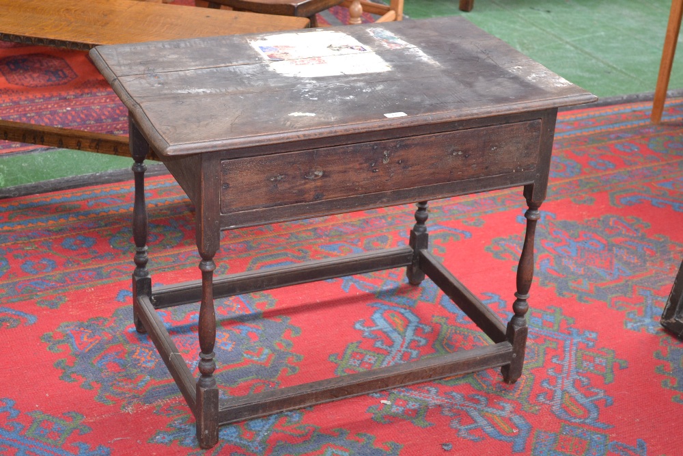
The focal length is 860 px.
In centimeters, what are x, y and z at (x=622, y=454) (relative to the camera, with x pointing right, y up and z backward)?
(84, -67, -256)

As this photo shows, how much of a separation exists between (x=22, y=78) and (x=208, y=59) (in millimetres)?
2926

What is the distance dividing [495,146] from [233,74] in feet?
2.57

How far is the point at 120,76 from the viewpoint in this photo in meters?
2.43

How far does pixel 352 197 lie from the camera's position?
2.33 m

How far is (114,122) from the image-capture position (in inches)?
182

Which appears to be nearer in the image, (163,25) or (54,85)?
(163,25)

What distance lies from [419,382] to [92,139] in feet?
6.25

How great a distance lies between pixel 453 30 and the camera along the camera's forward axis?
9.63ft

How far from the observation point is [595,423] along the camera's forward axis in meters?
2.69

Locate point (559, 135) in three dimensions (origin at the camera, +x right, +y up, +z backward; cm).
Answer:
(121, 51, -475)

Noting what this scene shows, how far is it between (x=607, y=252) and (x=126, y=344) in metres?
2.03

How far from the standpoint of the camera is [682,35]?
6562 mm

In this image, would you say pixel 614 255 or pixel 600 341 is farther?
pixel 614 255

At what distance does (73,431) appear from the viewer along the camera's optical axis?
2.55m

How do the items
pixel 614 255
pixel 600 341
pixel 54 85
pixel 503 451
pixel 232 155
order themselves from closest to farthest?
pixel 232 155
pixel 503 451
pixel 600 341
pixel 614 255
pixel 54 85

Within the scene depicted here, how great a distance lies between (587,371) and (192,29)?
207cm

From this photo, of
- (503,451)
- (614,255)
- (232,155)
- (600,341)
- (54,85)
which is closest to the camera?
(232,155)

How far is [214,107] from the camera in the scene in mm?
2266

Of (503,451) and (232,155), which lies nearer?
(232,155)

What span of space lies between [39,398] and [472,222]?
6.62ft

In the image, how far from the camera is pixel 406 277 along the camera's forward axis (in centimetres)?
347

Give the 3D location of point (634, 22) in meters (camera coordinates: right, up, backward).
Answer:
(2.33, 1.64, -6.84)
